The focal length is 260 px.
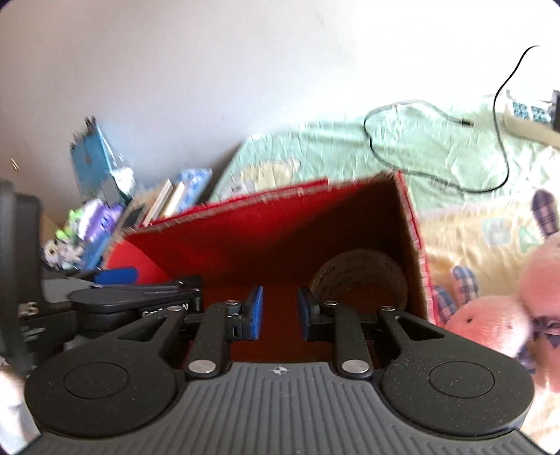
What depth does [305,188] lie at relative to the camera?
18.7 cm

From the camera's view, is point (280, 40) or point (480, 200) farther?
point (280, 40)

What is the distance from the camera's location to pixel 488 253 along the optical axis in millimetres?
210

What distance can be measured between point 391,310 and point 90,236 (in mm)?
756

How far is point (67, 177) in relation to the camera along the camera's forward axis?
0.841 meters

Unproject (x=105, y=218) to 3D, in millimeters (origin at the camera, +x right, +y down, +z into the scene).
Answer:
(-504, -24, 625)

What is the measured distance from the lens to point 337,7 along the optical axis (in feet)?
1.130

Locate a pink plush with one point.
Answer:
(507, 315)

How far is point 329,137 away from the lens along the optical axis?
475 millimetres

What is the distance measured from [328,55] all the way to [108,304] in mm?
522

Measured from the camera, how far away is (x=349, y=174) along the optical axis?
1.256ft

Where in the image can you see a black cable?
(441,182)

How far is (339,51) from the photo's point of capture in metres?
0.415

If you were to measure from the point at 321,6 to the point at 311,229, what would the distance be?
43.2cm

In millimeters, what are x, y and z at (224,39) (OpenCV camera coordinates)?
(-118, -388, 429)

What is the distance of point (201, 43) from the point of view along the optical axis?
440 millimetres

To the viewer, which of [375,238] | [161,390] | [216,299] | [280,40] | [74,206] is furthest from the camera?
[74,206]

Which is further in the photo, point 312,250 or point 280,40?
point 280,40

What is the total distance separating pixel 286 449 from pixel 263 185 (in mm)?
430
